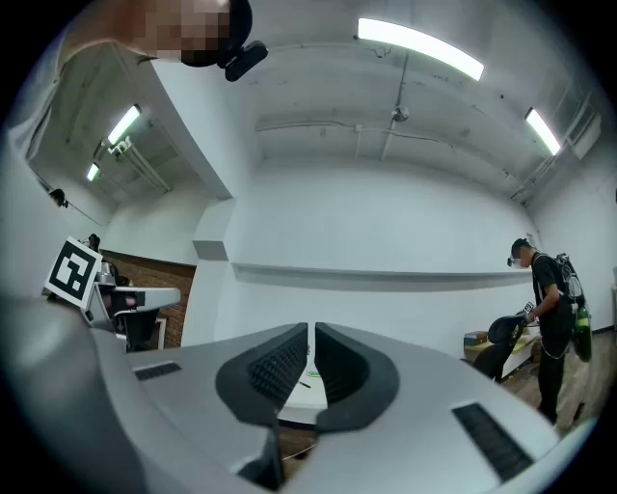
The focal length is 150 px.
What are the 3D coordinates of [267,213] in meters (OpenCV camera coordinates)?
(-0.466, -0.389, 1.514)

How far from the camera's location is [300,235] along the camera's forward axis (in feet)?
4.501

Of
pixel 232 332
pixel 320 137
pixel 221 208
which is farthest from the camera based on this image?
pixel 320 137

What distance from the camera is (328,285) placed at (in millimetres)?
1328

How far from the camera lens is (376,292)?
1.266 metres

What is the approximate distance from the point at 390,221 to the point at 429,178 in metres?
1.179

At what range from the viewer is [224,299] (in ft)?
3.894

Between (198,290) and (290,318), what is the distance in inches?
37.01

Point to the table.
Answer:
(295, 406)

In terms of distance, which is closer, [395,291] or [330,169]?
[395,291]

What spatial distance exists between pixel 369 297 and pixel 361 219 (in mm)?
761

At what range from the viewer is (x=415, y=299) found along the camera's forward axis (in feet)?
3.940

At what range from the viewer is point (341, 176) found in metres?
1.691

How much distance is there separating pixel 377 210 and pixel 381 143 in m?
1.061

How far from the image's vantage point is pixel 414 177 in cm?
165.3

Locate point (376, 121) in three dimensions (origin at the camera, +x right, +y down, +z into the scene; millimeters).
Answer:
(845, -1656, 1420)

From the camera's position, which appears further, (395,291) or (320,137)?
(320,137)

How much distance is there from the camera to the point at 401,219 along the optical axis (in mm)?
1380
